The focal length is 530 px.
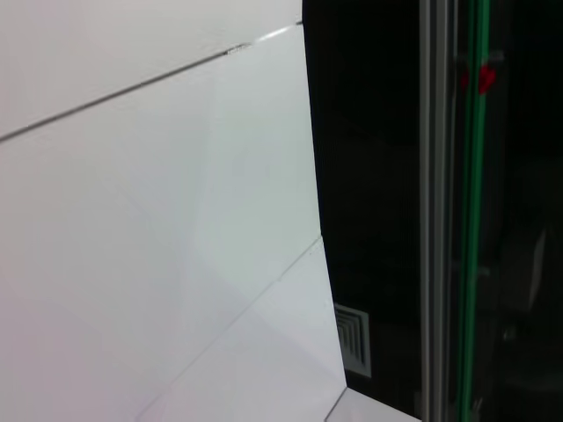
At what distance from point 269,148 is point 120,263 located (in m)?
0.320

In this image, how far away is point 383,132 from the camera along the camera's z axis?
2.442 metres

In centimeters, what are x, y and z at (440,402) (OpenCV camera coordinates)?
(86.4, 99.3, 284.4)

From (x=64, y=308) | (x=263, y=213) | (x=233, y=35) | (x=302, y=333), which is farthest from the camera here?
(x=302, y=333)

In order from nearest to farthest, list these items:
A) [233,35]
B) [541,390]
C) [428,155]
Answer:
[233,35] < [428,155] < [541,390]

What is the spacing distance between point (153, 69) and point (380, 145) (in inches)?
78.08

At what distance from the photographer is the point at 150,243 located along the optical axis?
25.36 inches

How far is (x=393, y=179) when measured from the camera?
251.8 centimetres

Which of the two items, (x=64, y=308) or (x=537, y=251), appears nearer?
(x=64, y=308)

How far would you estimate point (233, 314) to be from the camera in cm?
81.2

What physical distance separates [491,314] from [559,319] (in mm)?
303

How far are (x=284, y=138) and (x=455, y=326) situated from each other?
2114 millimetres

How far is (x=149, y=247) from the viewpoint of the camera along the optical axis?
64.2 centimetres

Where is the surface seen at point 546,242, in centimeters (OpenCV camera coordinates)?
(118.4, 12.4, 236.6)

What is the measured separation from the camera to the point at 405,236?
2610mm

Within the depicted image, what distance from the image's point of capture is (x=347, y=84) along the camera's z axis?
2.463 metres

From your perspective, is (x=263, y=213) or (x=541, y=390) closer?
(x=263, y=213)

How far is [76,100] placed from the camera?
531 millimetres

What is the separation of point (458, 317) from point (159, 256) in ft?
7.492

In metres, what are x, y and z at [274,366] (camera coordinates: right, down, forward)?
(-0.003, 0.265, 0.934)

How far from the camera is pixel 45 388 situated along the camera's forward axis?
1.805ft

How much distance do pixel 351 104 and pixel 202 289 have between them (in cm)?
190.8

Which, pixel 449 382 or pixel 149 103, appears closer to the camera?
pixel 149 103
